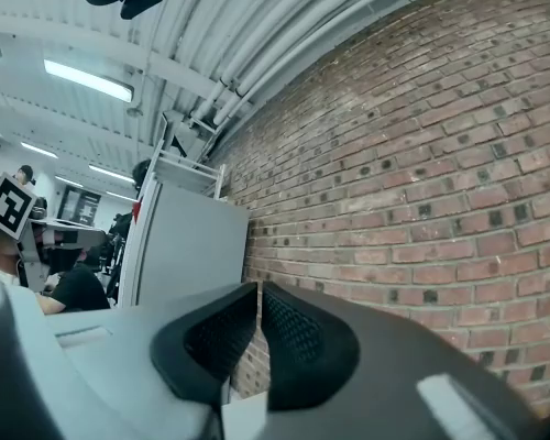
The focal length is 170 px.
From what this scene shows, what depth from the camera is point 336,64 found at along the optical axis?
2.324 ft

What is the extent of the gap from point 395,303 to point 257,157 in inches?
43.50

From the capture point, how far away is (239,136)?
1.516 meters

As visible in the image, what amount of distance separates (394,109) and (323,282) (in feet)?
2.286

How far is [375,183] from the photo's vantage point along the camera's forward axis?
1.699 ft

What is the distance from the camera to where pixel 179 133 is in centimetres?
163.3

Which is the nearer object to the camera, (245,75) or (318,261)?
(318,261)

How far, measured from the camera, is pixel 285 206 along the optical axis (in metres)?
0.830

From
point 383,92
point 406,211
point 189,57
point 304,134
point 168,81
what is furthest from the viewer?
point 168,81

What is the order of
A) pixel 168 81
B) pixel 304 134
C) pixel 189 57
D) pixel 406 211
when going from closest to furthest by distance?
pixel 406 211
pixel 304 134
pixel 189 57
pixel 168 81

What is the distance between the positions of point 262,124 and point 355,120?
0.833 meters

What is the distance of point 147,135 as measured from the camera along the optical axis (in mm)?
2075

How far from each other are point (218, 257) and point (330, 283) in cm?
52.1

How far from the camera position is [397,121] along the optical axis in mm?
466

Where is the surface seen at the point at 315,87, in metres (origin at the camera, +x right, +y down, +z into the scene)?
(0.261, -0.792, 0.815)

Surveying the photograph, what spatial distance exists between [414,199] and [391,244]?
150 mm

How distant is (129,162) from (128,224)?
330.7 cm

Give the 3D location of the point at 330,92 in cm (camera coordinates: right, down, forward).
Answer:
(31.2, -66.6, 72.1)

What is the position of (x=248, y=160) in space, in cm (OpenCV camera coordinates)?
(-21.2, -47.7, 125.0)

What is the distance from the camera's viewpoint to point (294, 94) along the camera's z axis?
959 millimetres

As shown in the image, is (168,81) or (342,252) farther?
(168,81)

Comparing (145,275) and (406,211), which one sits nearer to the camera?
(406,211)

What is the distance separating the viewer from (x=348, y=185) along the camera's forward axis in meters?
0.597
